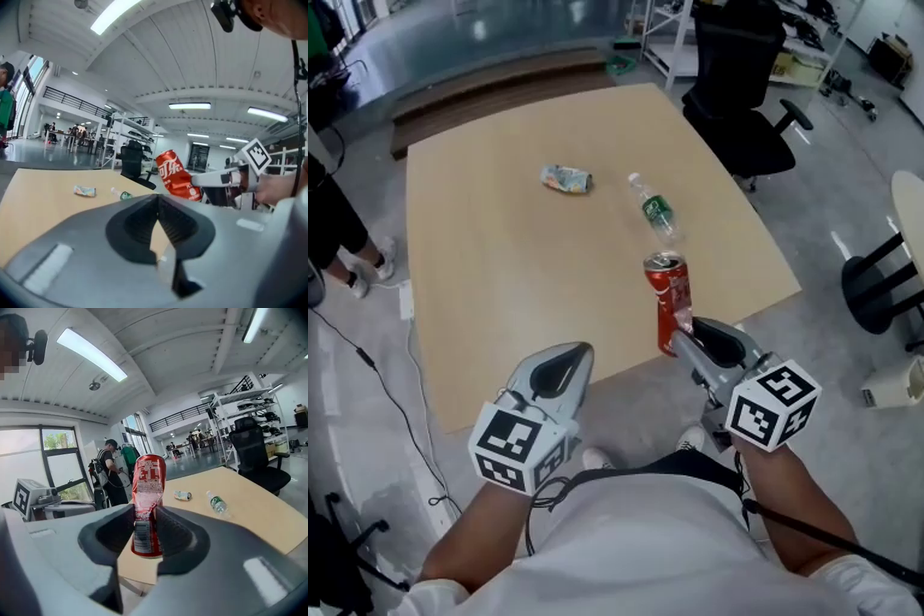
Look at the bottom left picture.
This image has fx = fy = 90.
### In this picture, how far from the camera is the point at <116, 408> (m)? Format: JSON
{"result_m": 2.427}

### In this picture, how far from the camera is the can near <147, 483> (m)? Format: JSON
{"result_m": 0.113}

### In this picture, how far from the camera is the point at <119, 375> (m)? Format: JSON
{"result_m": 1.035}

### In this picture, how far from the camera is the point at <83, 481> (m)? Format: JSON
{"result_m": 1.912}

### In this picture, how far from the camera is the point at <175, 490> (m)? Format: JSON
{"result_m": 0.840}

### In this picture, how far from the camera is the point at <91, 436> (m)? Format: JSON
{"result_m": 2.141}

